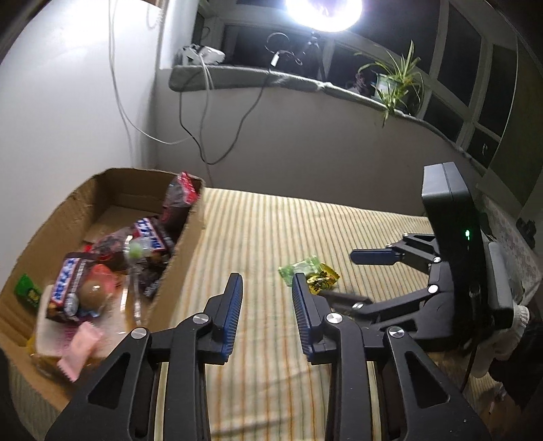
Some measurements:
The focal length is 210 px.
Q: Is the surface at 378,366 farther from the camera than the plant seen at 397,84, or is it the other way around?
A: plant seen at 397,84
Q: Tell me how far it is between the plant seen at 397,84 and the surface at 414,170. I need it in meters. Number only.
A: 0.37
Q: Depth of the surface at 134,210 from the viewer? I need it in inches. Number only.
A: 10
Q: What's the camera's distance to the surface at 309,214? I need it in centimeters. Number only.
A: 32
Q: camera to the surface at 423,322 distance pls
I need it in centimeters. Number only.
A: 9
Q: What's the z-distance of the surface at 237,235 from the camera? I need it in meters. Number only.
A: 0.26
